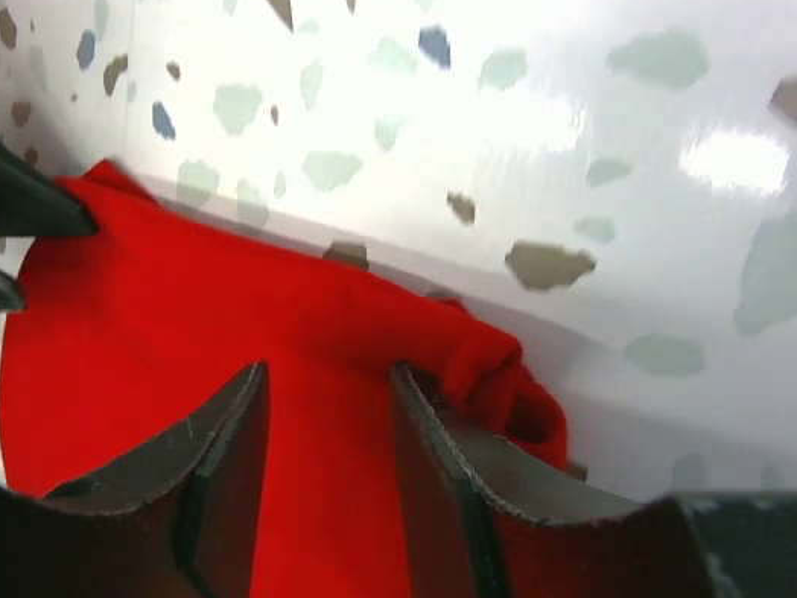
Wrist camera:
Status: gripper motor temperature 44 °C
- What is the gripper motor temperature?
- The gripper motor temperature is 44 °C.
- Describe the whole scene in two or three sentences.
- A bright red piece of fabric with a folded edge lies on a shiny white surface with green, brown and blue flecks. Two black gripper fingers come in from the bottom, and more dark tips touch the fabric at the left. Light reflects off the surface near the upper right.
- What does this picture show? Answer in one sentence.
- A red cloth lies on a white, speckled surface, with dark gripper fingers reaching in at the edges.
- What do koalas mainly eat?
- Eucalyptus leaves
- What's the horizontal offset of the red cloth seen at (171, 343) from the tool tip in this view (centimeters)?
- My estimate is 5.7 cm left.
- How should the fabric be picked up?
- Pinch a folded edge and lift gently.
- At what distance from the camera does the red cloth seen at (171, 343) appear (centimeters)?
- About 21.2 cm.
